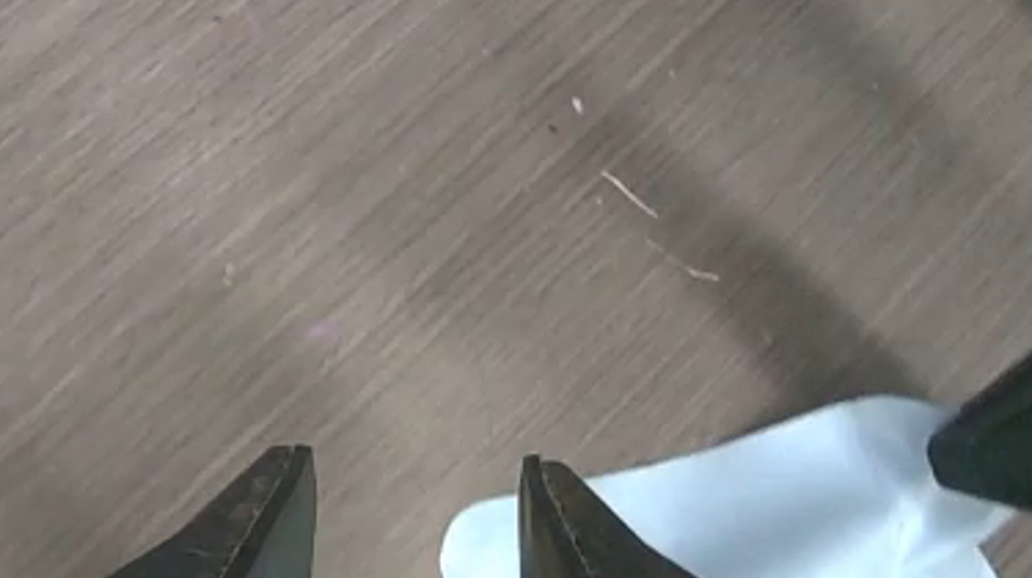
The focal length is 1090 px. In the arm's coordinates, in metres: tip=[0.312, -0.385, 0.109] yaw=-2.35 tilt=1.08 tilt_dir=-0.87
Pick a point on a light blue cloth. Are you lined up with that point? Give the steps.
Light blue cloth: at (815, 518)
Where the gripper would land if lowered straight down: (342, 506)
Offset right in the picture ≈ 0.110 m
Offset up in the picture ≈ -0.001 m
Picture right, in the arm's axes = (cos(yaw), sin(yaw)) = (cos(-2.35), sin(-2.35)) = (-0.703, -0.711)
Picture up, in the arm's axes = (-sin(yaw), cos(yaw)) = (0.711, -0.703)
Move = offset right × picture right + offset up × picture up = 0.110 × (-0.703, -0.711) + (-0.001) × (0.711, -0.703) = (-0.078, -0.078) m
New position = tip + move = (0.312, -0.385) + (-0.078, -0.078) = (0.234, -0.463) m
Length of the move = √((-0.078)² + (-0.078)²) = 0.110 m
Lined up (within 0.02 m)? 0.110 ≥ 0.02, so no
